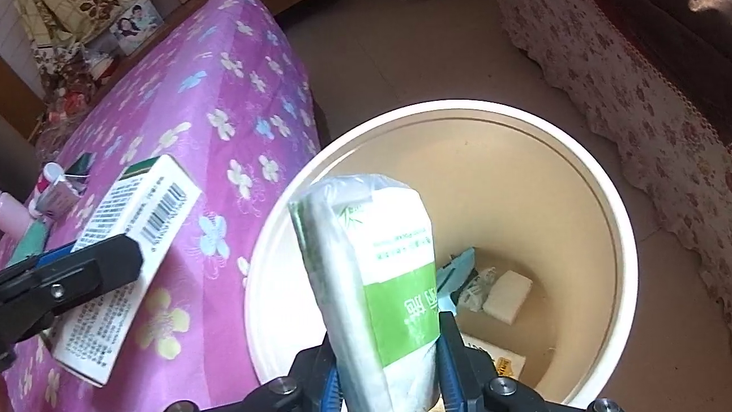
To touch the white foam block near <510, 289> and then the green-and-white tissue pack, should the gripper travel to the left or right?
(A) left
(B) right
=> A
When the green-and-white tissue pack is spotted before the white foam block near <510, 289> during a straight side-to-side glance across the photo, toward which side, right or left, is the glance moving?
(A) right
(B) left
=> A
Would the green-and-white tissue pack need a longer hook than the white foam block near <510, 289> to pull it in to the camera?
(A) yes
(B) no
=> B
With a depth crop keeping only points closer than some threshold, which of the white foam block near <510, 289> or the green-and-white tissue pack could be kept while the other is removed?
(A) the white foam block
(B) the green-and-white tissue pack
=> B
